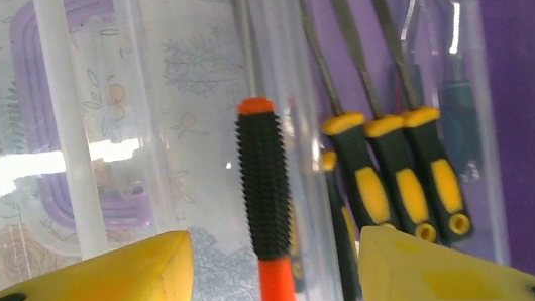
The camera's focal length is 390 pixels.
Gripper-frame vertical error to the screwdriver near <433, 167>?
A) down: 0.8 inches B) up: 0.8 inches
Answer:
A
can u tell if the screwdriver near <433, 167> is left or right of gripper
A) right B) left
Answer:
A
